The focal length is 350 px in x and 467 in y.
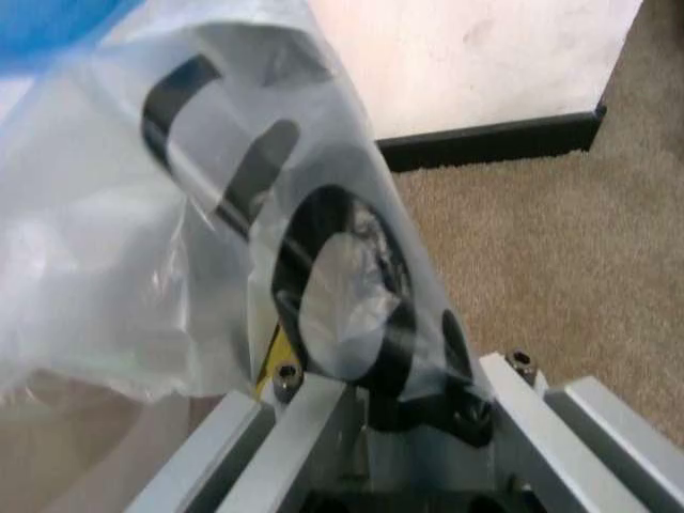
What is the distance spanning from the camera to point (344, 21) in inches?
15.40

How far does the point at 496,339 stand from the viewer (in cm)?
40.9

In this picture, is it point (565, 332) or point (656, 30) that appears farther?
point (656, 30)

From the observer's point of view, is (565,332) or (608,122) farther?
(608,122)

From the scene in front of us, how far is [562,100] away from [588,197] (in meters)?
0.105

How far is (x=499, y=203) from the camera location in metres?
0.487

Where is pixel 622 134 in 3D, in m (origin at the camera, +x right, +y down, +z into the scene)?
(0.418, -0.138, 0.502)

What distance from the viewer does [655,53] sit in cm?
55.3

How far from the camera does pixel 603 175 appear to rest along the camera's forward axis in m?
0.480

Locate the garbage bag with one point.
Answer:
(129, 246)

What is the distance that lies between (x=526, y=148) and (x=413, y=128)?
16.8cm

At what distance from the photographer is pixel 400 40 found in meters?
0.404

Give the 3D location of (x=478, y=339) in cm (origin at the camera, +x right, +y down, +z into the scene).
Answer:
(16.8, 7.1, 41.3)

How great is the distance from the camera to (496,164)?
1.682ft

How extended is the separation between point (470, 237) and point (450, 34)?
195mm

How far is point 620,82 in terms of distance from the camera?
540mm

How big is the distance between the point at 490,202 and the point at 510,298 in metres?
0.115
